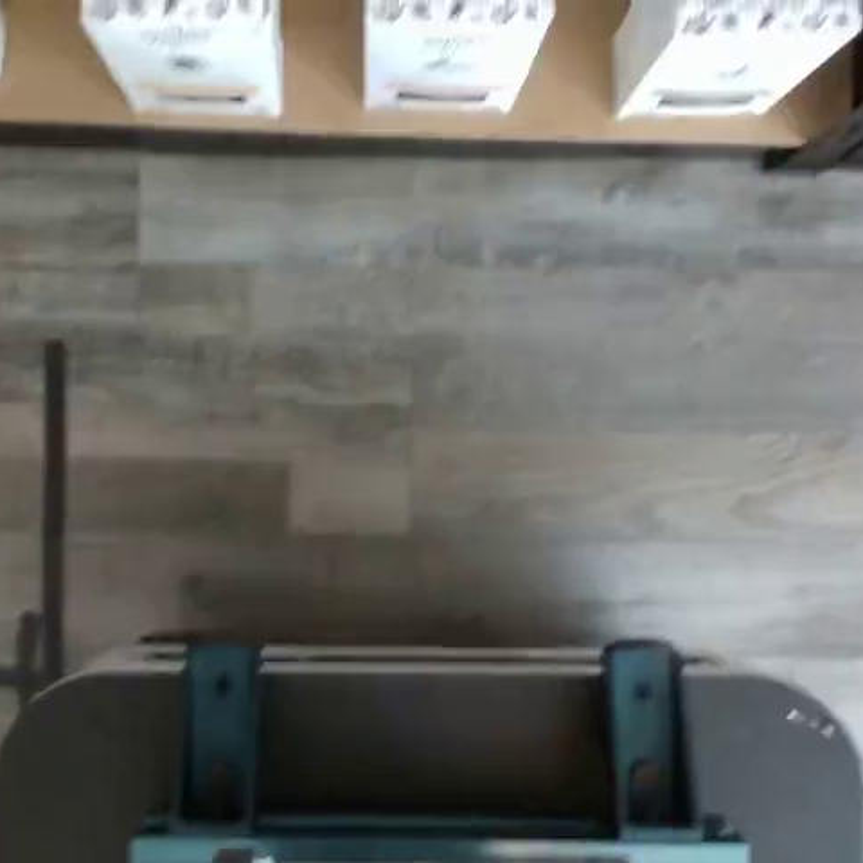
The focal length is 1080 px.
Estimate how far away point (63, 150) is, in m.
0.967
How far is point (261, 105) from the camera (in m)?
0.867
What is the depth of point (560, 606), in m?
0.952
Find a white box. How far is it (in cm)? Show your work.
Location: (693, 58)
Edge pixels: (615, 59), (827, 59)
Size in the image = 827 - 615 = 212 px
Physical size ≈ 16.0 cm
Depth = focal length * physical size / size in the image = 1080 * 16.0 / 212 = 81.5 cm
